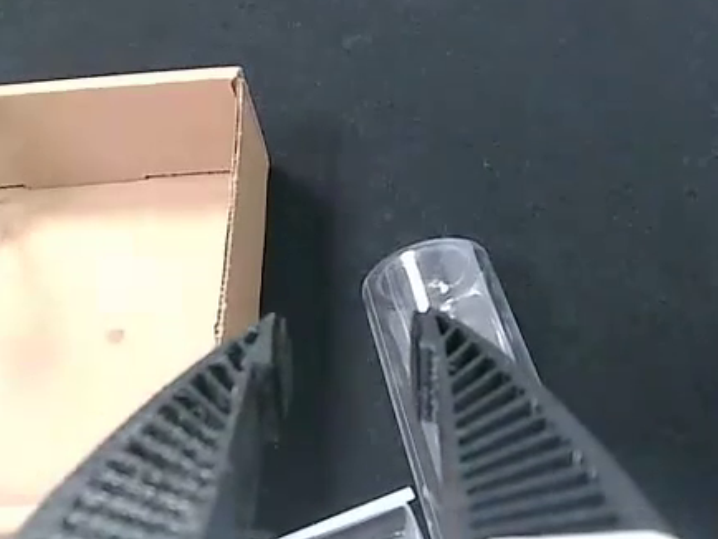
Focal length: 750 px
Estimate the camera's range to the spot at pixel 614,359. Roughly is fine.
24 cm, roughly.
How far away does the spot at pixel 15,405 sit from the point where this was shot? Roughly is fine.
It's 25 cm away.
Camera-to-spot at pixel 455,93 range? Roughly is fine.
Estimated at 30 cm.
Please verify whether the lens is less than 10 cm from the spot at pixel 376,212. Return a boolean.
false
